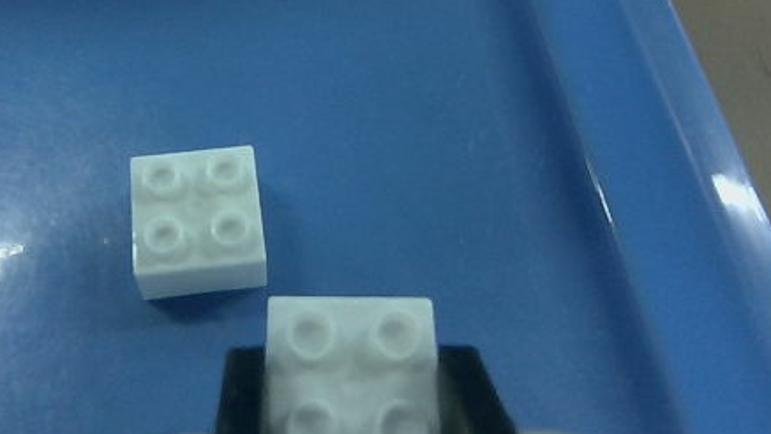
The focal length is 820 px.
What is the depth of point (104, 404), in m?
0.199
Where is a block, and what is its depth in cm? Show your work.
Pixel: (194, 200)
Endpoints: (187, 153), (202, 291)
Size in pixels = √((202 - 187)² + (291 - 153)²) = 139 px
Actual size ≈ 3.5 cm
Depth = focal length · actual size / size in pixels = 820 · 3.5 / 139 = 20.6 cm
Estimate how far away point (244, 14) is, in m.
0.261
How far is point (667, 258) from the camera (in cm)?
20.6
